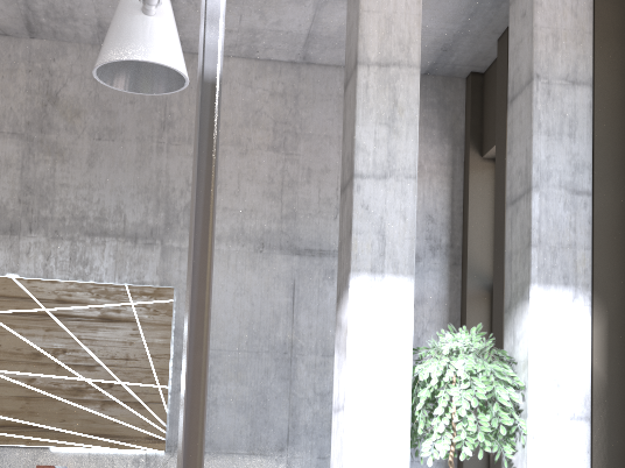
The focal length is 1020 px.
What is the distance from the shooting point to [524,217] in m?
6.62

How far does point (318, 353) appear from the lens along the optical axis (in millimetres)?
9559

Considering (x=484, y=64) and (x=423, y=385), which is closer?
(x=423, y=385)

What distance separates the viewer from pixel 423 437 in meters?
6.60

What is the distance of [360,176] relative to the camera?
6401mm

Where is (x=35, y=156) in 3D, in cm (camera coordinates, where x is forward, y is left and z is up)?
(959, 256, 71)

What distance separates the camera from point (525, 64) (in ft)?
22.5

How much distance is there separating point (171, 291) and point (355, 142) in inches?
141

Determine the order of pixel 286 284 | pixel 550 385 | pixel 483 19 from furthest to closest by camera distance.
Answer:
pixel 286 284 > pixel 483 19 > pixel 550 385

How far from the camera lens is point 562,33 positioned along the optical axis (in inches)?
267

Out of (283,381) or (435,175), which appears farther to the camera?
(435,175)

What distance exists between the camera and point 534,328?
6.34m

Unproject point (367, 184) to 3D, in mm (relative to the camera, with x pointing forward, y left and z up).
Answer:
(6394, -343, 301)

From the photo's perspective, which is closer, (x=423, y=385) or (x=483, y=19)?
(x=423, y=385)

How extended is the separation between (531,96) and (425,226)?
11.1 ft

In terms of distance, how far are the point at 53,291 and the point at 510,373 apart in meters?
4.68

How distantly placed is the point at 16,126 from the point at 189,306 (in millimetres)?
7459

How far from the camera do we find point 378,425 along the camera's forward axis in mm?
6081

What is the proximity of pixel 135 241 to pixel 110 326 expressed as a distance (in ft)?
2.73

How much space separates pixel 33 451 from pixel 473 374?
183 inches

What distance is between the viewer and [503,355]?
663cm

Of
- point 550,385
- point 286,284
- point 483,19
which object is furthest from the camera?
point 286,284

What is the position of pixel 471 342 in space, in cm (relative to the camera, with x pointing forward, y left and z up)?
(639, -100, -69)
